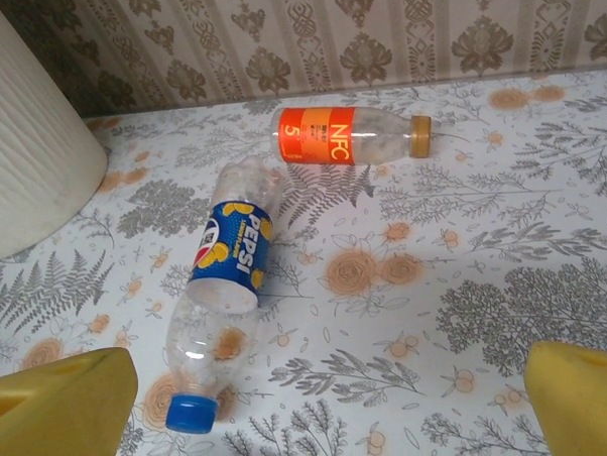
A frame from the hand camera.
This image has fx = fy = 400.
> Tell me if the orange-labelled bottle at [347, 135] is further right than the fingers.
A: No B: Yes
B: Yes
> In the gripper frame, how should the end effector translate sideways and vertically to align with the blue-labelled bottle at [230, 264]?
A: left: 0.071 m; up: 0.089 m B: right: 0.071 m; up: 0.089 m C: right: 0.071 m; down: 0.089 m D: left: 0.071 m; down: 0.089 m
D: left: 0.071 m; down: 0.089 m
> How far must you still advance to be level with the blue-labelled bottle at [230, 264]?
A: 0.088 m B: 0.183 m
B: 0.183 m
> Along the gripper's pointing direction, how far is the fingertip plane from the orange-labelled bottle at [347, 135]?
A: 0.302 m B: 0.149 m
A: 0.302 m
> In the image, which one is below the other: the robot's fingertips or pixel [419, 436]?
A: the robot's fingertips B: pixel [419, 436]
B: pixel [419, 436]
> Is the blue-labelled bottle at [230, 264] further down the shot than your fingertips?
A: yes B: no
B: no
